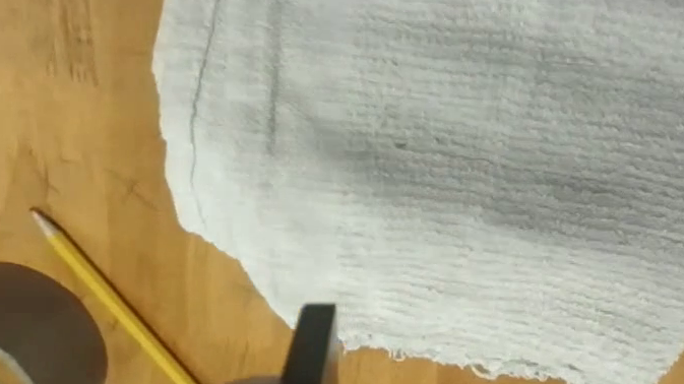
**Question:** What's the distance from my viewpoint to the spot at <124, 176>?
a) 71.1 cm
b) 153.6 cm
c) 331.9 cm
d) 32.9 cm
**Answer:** d

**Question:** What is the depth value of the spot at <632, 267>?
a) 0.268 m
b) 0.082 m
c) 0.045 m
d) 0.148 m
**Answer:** a

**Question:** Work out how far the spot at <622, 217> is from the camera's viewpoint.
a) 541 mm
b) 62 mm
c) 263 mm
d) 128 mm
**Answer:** c

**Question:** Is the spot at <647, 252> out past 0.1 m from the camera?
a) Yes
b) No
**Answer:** a

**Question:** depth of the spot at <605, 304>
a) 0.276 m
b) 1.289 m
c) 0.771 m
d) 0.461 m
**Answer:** a

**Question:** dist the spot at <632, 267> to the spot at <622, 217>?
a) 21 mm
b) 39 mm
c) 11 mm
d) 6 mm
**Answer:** a

